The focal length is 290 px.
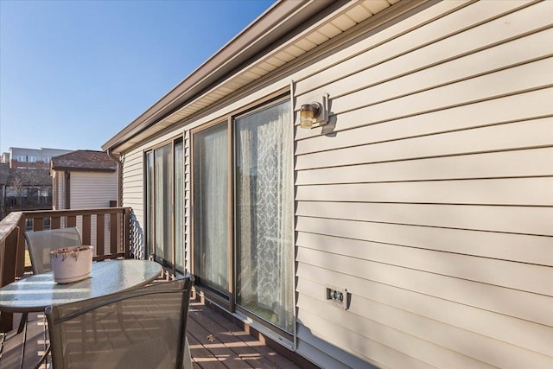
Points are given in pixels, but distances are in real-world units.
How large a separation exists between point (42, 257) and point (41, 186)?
20657mm

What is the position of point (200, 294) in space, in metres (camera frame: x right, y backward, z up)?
(-0.96, -3.74, -1.40)

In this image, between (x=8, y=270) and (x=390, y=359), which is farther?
(x=8, y=270)

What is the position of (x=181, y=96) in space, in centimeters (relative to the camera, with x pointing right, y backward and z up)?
(-111, -342, 103)

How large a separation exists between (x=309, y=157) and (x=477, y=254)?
4.05ft

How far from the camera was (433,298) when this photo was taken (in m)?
1.54

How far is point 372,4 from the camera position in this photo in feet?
5.61

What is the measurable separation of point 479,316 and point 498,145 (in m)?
0.80

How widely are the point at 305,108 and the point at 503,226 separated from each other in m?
1.37

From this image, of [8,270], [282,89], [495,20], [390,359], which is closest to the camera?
[495,20]

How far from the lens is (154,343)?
3.95 ft

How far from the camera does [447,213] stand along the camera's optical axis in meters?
1.50

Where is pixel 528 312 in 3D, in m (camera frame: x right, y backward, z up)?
(1.06, -1.24, -0.54)

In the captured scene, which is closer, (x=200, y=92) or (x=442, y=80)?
(x=442, y=80)

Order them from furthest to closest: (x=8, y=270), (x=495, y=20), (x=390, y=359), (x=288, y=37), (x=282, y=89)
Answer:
(x=8, y=270), (x=282, y=89), (x=288, y=37), (x=390, y=359), (x=495, y=20)

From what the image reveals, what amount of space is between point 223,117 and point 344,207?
1.92 meters

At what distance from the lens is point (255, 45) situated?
2.30 metres

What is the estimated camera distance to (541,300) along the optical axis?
1.22 meters

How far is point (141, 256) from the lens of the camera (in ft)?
19.1

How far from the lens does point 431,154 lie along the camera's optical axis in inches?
61.7

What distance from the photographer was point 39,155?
3269 centimetres

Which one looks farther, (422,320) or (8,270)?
(8,270)

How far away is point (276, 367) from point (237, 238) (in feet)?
4.07
